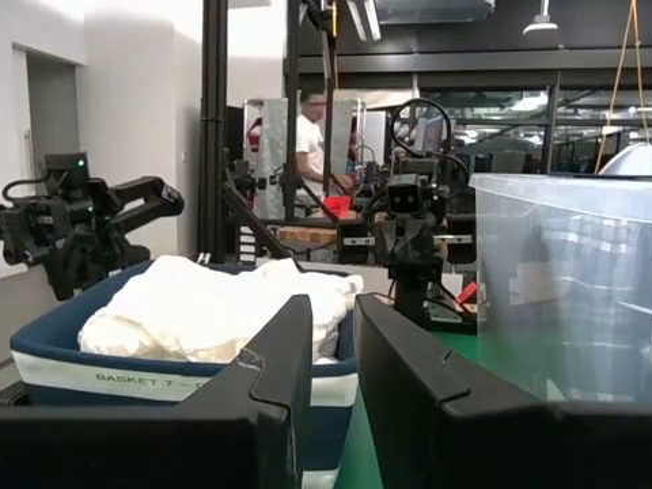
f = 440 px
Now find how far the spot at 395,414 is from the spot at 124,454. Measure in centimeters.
5.6 cm
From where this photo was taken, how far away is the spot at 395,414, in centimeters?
That's 7.9 cm.
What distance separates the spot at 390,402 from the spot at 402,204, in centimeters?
50.9 cm
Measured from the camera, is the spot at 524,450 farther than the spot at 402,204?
no
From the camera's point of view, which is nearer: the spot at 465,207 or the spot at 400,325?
The spot at 400,325 is closest.
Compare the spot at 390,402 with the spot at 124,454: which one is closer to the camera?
The spot at 124,454 is the nearer one.
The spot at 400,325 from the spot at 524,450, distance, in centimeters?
About 4.4 cm.
